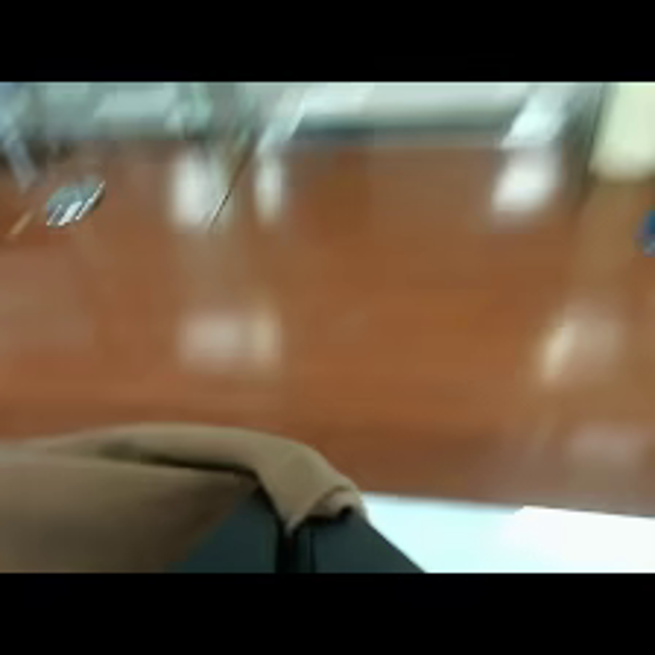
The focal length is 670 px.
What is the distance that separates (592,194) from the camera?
118.9cm

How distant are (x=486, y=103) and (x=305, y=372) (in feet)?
3.193

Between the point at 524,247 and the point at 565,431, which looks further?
the point at 524,247

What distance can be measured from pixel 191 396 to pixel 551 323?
1.752 feet

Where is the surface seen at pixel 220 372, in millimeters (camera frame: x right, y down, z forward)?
(-94, 13, 992)

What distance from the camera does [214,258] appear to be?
1.192 metres

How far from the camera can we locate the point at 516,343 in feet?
3.142

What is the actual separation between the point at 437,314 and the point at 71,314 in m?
0.601

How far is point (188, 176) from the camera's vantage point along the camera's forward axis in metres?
1.408

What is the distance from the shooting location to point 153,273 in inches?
46.63

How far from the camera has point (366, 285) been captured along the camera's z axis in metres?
1.090

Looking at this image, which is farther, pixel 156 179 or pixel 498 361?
pixel 156 179

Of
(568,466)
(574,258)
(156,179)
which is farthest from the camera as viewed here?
(156,179)

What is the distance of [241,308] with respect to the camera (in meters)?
1.088

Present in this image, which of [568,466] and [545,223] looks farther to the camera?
[545,223]

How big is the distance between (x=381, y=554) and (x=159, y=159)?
57.32 inches

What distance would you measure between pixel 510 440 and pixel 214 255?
0.613 meters

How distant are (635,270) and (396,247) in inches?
14.68

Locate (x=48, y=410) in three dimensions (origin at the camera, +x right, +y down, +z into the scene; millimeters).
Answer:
(-345, 69, 979)

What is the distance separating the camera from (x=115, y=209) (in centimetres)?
135.8

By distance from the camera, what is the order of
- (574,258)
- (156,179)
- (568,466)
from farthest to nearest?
1. (156,179)
2. (574,258)
3. (568,466)

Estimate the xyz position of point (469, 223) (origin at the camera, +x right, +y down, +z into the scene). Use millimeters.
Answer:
(324, -246, 1175)

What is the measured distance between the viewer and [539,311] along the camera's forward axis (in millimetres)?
998
